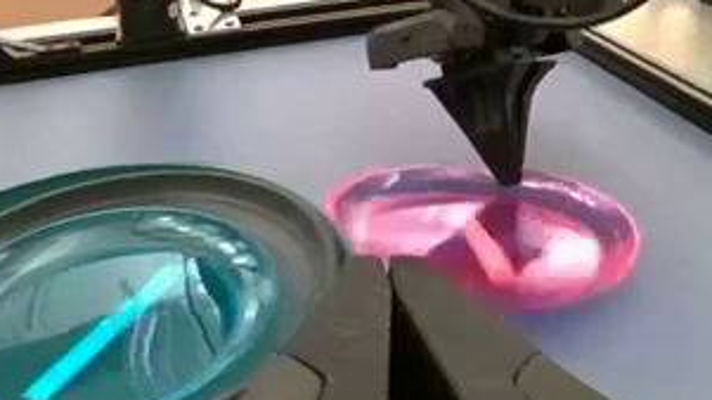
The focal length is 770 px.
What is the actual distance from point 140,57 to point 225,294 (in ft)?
1.44

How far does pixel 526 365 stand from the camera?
0.244 feet

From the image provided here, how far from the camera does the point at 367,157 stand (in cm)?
53.0

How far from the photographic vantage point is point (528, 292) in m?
0.38

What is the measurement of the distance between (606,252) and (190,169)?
22.5 centimetres

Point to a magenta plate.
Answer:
(486, 230)

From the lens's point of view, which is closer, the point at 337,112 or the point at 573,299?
the point at 573,299

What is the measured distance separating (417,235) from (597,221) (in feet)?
0.33

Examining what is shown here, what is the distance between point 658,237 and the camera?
431 mm

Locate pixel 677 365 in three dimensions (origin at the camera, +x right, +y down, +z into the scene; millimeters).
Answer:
(138, 71, 341)

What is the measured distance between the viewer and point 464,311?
0.09m

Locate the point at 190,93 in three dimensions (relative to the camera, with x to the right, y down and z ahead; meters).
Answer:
(-0.142, -0.091, 0.648)

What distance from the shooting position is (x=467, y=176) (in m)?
0.49

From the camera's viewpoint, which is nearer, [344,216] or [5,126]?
[344,216]

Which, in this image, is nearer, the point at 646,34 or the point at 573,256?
the point at 573,256

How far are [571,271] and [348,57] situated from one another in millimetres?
367

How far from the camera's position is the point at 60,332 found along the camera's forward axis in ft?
1.08

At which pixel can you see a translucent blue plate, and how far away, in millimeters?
(81, 323), 335 millimeters

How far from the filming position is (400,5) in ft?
2.60
